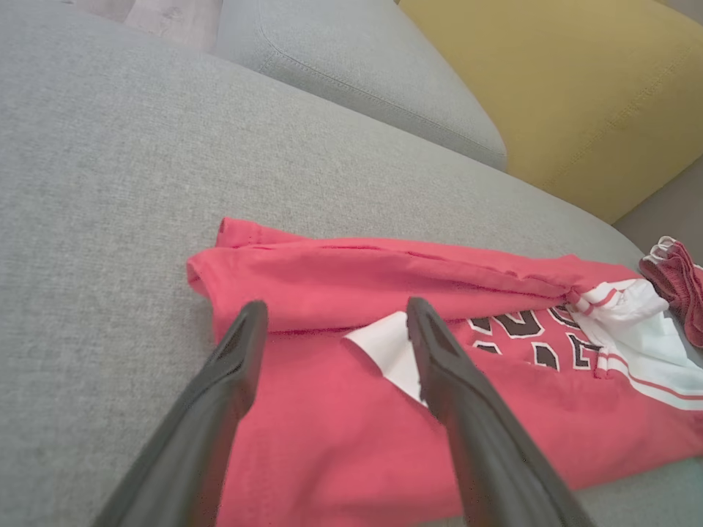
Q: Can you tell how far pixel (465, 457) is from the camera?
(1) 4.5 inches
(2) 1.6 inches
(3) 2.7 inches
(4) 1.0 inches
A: (3)
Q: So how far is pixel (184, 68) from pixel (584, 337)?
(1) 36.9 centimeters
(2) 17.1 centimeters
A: (1)
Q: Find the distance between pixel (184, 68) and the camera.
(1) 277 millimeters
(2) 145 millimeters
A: (1)
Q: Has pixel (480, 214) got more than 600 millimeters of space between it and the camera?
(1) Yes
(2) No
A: (2)
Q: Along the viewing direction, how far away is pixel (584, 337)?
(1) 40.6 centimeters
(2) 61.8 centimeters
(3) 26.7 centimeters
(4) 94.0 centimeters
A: (3)
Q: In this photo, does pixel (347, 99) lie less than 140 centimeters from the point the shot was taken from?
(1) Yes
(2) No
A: (1)
